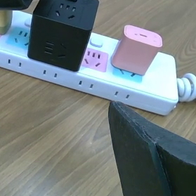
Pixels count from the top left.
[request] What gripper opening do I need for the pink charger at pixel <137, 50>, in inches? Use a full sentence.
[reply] The width across the pink charger at pixel <137, 50> works out to 1.6 inches.
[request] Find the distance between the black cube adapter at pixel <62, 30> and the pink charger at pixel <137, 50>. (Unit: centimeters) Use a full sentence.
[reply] The black cube adapter at pixel <62, 30> and the pink charger at pixel <137, 50> sit about 8.6 centimeters from each other.
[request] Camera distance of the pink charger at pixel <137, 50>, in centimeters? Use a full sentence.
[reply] Looking through the camera, the pink charger at pixel <137, 50> is about 28.9 centimeters away.
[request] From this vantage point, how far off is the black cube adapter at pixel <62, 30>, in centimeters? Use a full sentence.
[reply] The black cube adapter at pixel <62, 30> sits 26.3 centimeters from the camera.
